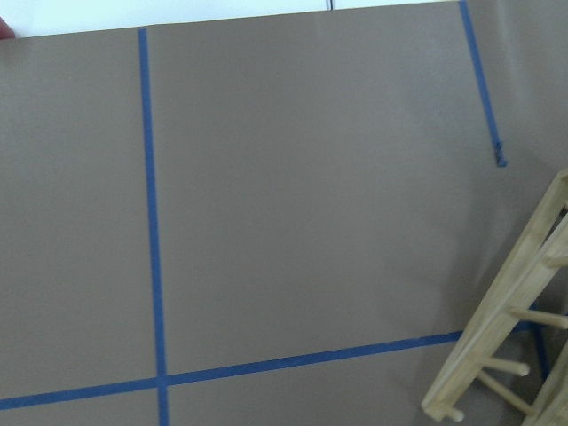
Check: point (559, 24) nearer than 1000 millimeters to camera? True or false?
true

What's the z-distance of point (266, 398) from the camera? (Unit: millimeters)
~424 millimeters

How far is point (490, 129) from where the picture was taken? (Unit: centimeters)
~49.1 centimeters

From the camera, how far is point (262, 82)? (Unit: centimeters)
~49.5 centimeters

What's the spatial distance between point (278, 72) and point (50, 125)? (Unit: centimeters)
~27.4 centimeters

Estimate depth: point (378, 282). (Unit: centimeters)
~45.1 centimeters

